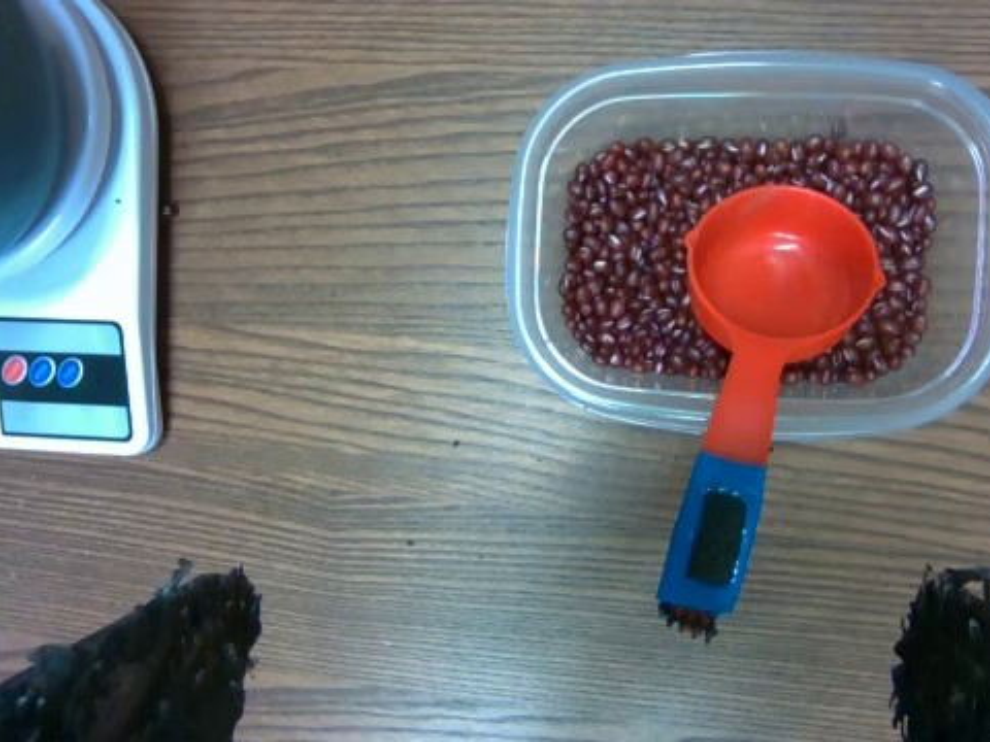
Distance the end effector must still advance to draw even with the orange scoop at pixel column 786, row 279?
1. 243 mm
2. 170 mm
2.
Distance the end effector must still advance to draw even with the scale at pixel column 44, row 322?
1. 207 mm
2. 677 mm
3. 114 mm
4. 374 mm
1.
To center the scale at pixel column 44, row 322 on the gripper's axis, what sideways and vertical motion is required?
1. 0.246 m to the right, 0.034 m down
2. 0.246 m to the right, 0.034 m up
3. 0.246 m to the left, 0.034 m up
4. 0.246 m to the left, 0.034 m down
4.
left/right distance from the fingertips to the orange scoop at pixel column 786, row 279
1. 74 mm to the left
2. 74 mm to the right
2.
